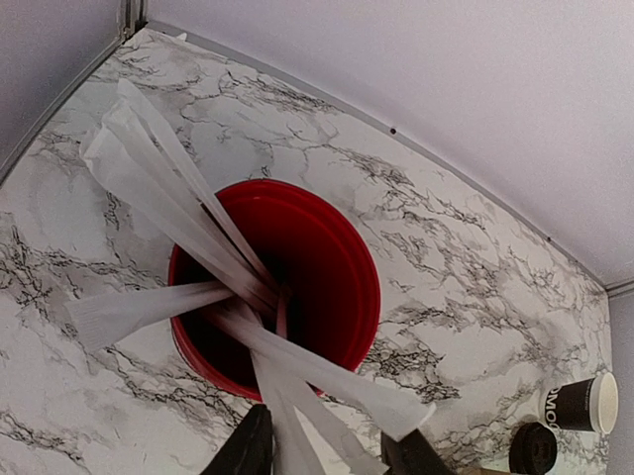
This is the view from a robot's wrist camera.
Between the point at (x=217, y=404) and the point at (x=79, y=55), the one closer to the camera is the point at (x=217, y=404).
Between the point at (x=548, y=260) and the point at (x=554, y=64), the one closer to the camera is the point at (x=554, y=64).
Looking through the camera, the point at (x=277, y=253) is about 22.1 cm away.
Looking through the camera, the point at (x=288, y=228) is about 19.5 cm away.
The camera's distance to the point at (x=308, y=289) comes out to 22.4 cm.
The distance from the point at (x=308, y=289) to the point at (x=277, y=253) is 3.2 cm.
The Euclidean distance from the point at (x=79, y=55) to the point at (x=217, y=404) measures 45.7 cm.
